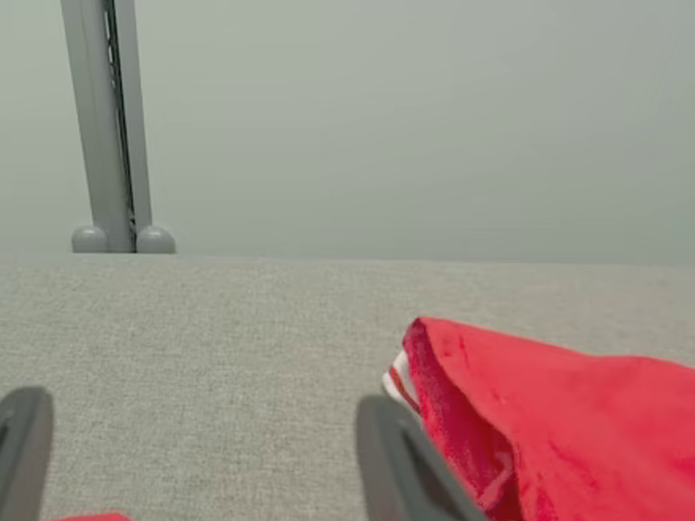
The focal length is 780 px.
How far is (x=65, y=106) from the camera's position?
0.728m

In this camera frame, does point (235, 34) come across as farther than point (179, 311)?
Yes

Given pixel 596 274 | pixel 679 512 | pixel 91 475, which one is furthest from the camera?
pixel 596 274

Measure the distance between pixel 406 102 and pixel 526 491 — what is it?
538 millimetres

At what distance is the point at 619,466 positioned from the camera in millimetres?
257

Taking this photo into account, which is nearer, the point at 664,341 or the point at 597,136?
the point at 664,341

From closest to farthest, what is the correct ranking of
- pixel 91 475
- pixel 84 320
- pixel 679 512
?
pixel 679 512, pixel 91 475, pixel 84 320

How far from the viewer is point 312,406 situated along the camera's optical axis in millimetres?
333

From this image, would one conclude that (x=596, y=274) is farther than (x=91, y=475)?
Yes

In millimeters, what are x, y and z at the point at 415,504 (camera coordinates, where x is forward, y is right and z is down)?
(87, 8, 27)

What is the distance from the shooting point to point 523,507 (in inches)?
9.13

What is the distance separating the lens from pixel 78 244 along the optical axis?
78.9 cm

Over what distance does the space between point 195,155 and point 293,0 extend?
0.544ft

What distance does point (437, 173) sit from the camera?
763mm

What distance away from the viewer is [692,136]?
0.747 meters

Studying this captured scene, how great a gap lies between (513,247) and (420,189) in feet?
0.362

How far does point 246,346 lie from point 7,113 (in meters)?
0.485

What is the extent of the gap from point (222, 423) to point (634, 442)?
15.6cm

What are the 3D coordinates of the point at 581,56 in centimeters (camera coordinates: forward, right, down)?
(71.7, 19.1, -16.8)

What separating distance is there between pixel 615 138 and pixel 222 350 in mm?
499

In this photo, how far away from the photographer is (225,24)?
0.701 m

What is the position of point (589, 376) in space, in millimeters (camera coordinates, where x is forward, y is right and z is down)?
(316, 93, 45)

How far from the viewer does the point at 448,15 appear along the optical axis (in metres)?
0.699
